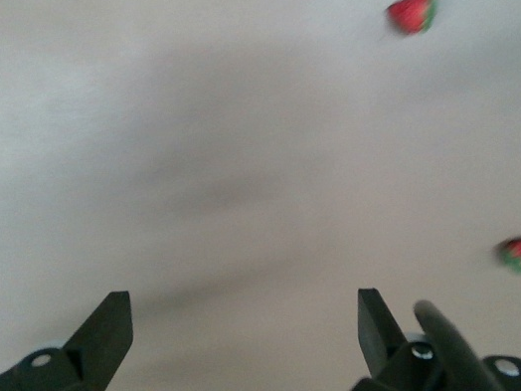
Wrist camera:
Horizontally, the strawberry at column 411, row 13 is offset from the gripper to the right.
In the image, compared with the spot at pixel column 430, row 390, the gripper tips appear higher.
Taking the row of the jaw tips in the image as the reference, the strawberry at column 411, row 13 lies above it.
